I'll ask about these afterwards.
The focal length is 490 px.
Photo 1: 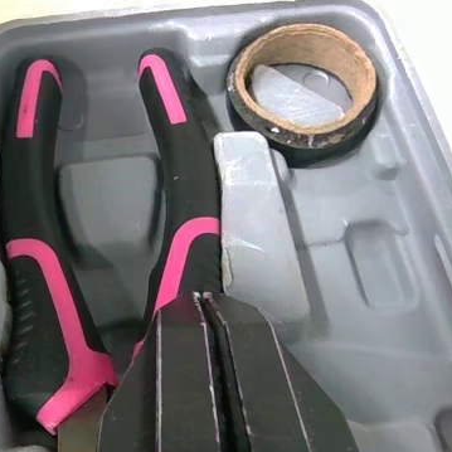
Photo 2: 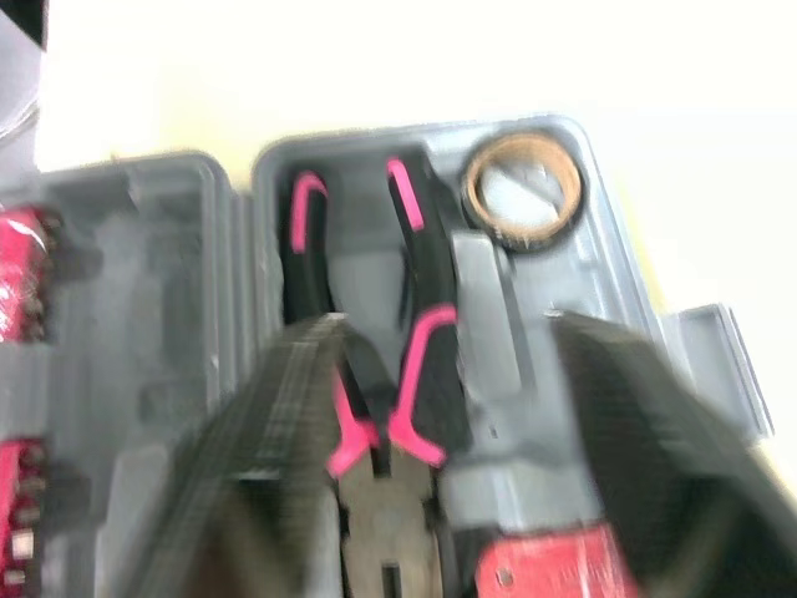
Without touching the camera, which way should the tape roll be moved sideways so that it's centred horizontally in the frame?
left
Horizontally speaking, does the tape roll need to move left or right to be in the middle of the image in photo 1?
left
